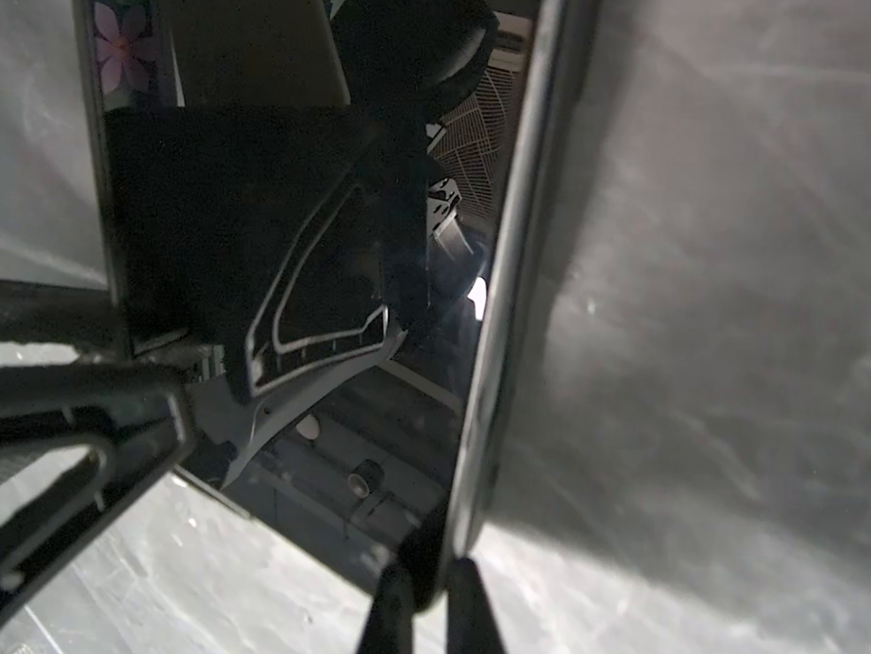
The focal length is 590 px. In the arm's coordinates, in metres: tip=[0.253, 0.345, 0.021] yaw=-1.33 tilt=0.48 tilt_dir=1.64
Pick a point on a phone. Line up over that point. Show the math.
Phone: at (271, 198)
Spot straight below the gripper: (437, 551)
Gap right in the image ≈ -0.029 m
Gap up in the image ≈ 0.054 m
Image right, in the arm's axes = (cos(yaw), sin(yaw)) = (cos(-1.33), sin(-1.33)) = (0.238, -0.971)
Image up, in the arm's axes = (-sin(yaw), cos(yaw)) = (0.971, 0.238)
Move = gap right × image right + gap up × image up = -0.029 × (0.238, -0.971) + 0.054 × (0.971, 0.238) = (0.046, 0.041) m
Goal = tip + move = (0.253, 0.345) + (0.046, 0.041) = (0.299, 0.386) m
Length of the move = √(0.046² + 0.041²) = 0.062 m
Already lined up (within 0.02 m)? 0.062 ≥ 0.02, so no
